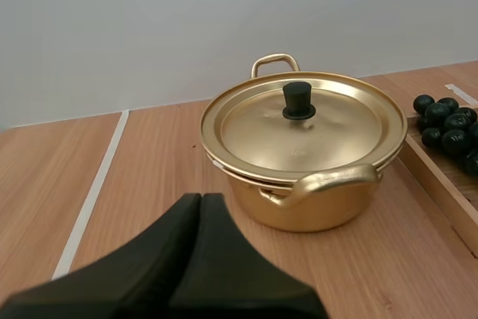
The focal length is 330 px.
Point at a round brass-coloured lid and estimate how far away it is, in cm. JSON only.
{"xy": [357, 126], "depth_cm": 26.3}
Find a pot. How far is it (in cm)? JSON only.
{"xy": [304, 142], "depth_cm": 25.2}
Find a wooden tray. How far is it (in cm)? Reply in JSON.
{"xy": [466, 199], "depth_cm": 25.0}
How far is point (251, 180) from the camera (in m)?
0.236
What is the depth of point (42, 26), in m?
0.422
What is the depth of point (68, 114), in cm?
49.5
